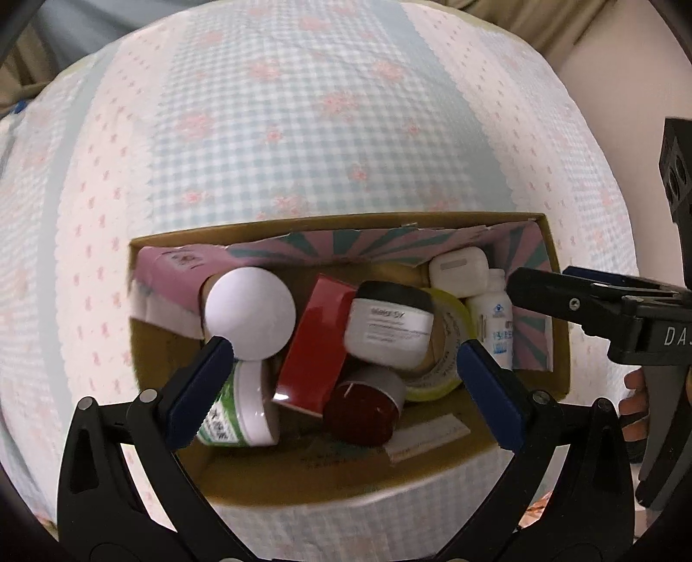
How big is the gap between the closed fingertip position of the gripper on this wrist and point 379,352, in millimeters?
54

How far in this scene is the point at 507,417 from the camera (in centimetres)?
6.5

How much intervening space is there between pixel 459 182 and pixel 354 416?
0.281 m

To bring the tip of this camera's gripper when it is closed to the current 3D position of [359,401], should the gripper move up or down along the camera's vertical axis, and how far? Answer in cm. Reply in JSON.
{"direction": "down", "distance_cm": 5.7}

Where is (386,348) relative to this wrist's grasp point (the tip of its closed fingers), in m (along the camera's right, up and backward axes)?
(0.027, -0.018, -0.043)

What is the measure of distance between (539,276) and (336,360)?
0.149 metres

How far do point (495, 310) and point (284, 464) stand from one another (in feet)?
0.753

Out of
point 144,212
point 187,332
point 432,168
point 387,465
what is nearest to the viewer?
point 387,465

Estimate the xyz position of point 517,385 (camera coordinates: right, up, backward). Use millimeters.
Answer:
(59, -40, -72)

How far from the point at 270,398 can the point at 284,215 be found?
0.552ft

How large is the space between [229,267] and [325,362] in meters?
0.106

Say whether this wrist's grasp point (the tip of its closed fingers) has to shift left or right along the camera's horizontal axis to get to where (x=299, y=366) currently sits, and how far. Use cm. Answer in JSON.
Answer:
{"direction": "left", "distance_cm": 3.5}

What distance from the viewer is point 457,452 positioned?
151 millimetres

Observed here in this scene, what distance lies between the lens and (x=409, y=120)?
30.3 cm

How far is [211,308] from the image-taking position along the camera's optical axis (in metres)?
0.180

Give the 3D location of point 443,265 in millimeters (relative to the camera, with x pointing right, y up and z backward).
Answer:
(91, 4, -240)

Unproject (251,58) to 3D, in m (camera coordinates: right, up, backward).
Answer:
(-0.144, 0.322, -0.291)

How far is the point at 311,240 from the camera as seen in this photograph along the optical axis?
0.170 meters

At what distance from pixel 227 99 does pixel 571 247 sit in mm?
554

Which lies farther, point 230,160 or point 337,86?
point 337,86

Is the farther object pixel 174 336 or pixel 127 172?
pixel 127 172

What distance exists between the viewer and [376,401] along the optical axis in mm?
170

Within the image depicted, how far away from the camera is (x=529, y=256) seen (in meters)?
0.205

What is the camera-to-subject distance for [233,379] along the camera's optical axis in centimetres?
16.9

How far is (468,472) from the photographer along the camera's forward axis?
221mm

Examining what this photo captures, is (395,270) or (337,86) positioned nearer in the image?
(395,270)

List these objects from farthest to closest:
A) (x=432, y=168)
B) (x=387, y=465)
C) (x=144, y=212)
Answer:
1. (x=432, y=168)
2. (x=144, y=212)
3. (x=387, y=465)
